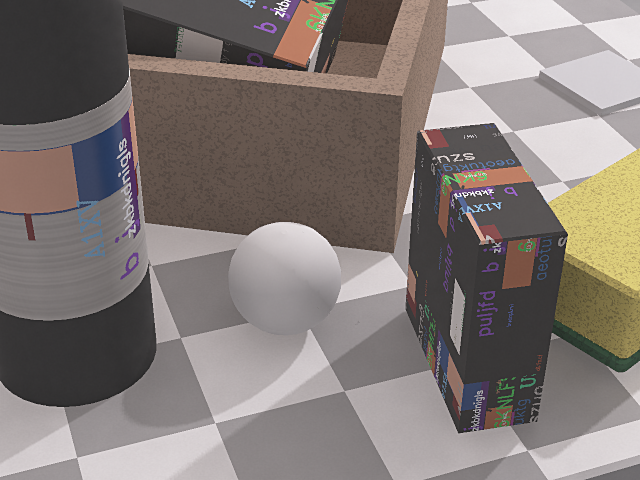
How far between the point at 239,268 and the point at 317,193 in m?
0.067

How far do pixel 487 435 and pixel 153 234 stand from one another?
0.176 meters

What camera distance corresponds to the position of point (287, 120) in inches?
17.87

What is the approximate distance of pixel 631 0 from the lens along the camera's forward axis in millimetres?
2461

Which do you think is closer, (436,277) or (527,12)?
(436,277)

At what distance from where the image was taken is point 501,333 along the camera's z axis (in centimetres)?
37.1

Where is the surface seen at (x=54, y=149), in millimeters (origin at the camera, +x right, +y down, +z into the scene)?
(-80, -27, 345)

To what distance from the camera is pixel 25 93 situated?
0.332 meters

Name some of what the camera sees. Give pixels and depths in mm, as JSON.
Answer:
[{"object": "box", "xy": [482, 275], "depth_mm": 355}, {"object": "tile", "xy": [597, 81], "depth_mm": 599}]

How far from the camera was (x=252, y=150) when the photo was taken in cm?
46.5

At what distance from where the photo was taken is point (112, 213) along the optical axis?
0.370m

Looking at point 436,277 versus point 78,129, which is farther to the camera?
point 436,277

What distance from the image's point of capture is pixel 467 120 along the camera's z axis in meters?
0.573

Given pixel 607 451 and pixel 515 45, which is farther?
pixel 515 45

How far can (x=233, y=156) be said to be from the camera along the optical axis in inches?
18.46

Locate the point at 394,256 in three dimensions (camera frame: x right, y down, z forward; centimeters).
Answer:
(3.1, 0.7, 47.9)

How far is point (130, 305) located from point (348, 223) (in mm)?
116

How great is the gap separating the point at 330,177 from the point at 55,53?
16.1 cm
